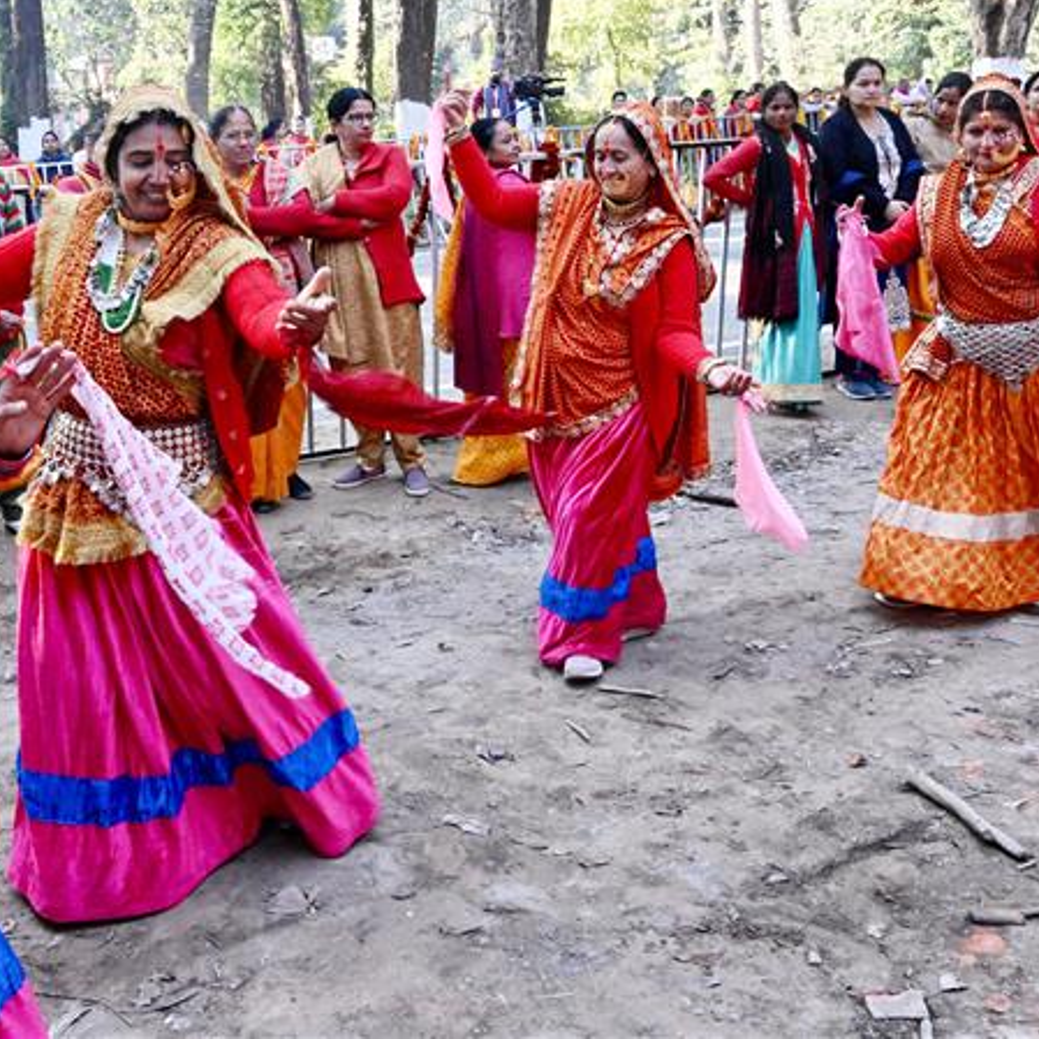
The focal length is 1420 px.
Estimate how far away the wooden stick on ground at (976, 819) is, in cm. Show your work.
Opposite edges: (909, 773), (1032, 862)
Real span ≈ 40.4 cm
Apparent span = √((1032 − 909)² + (862 − 773)²) = 152 px
Distance from the camera = focal length × real span ÷ apparent span = 1420 × 40.4 ÷ 152 = 377.4 cm
